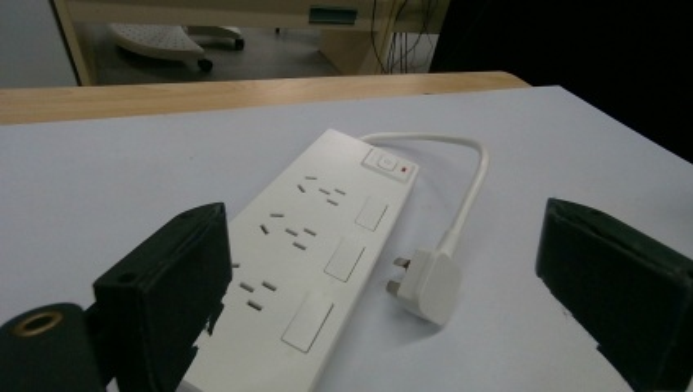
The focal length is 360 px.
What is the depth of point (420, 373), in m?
0.190
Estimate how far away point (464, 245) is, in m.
0.268
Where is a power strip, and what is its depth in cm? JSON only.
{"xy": [309, 232], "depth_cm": 21.3}
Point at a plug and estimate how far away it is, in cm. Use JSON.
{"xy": [427, 289], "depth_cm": 19.0}
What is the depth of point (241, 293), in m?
0.175
